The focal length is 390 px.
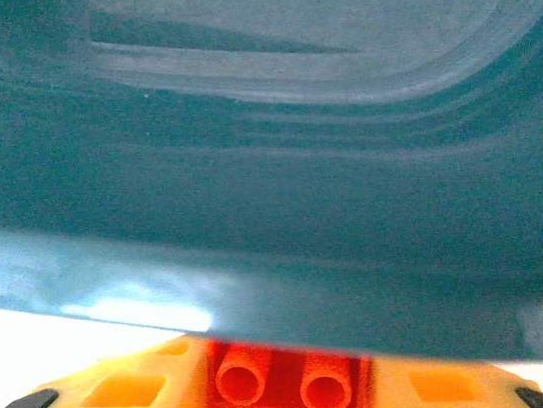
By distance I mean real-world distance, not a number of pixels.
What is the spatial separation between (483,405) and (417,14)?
71 millimetres

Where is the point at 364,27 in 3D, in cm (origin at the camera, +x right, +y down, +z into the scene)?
(1.9, -3.6, 7.9)

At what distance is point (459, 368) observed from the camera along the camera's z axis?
7.1 cm

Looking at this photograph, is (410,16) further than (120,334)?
No

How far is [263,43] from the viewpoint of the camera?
0.269 feet

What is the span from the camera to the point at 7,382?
112mm

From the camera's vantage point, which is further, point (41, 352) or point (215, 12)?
point (41, 352)

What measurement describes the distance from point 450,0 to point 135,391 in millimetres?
96

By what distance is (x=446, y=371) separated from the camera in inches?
2.79

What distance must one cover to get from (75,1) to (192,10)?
2.6 centimetres

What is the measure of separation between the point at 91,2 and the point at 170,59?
0.068 ft

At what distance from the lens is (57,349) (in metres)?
0.11

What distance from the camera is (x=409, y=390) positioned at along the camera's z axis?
0.208 feet

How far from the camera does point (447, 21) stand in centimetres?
7.7

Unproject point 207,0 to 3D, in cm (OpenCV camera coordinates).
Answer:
(-1.3, -4.2, 8.1)

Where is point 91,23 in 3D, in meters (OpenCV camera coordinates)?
(-0.040, -0.040, 0.086)

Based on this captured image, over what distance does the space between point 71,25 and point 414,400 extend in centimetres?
10.0

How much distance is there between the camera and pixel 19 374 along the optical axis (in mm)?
110

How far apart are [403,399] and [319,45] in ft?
0.22

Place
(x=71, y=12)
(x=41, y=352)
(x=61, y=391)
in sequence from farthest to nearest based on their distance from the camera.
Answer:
(x=41, y=352), (x=71, y=12), (x=61, y=391)

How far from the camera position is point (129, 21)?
85 mm

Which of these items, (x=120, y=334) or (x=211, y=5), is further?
(x=120, y=334)

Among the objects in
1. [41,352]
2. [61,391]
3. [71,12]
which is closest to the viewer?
[61,391]
